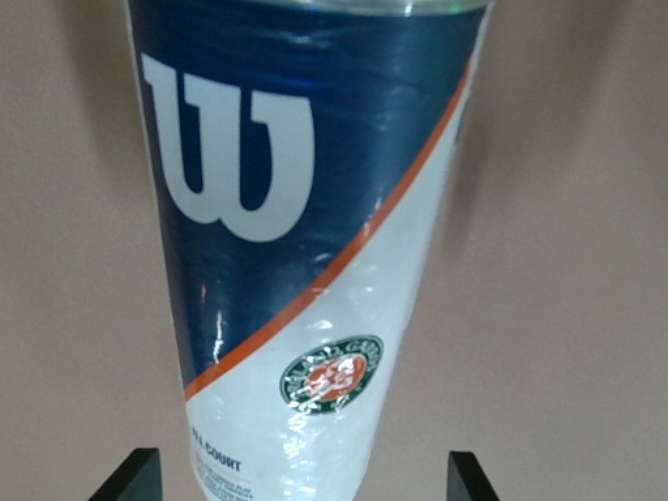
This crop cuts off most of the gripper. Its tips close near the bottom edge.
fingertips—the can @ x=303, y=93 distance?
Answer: The separation between the fingertips and the can @ x=303, y=93 measures 12.6 cm.
